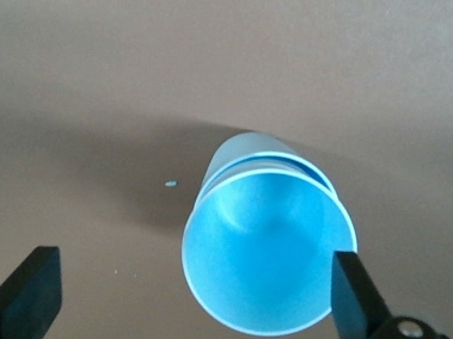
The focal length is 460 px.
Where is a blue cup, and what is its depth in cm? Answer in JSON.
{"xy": [268, 223], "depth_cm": 30.5}
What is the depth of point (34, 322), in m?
0.130
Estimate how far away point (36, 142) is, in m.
0.304
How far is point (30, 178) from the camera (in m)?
0.308
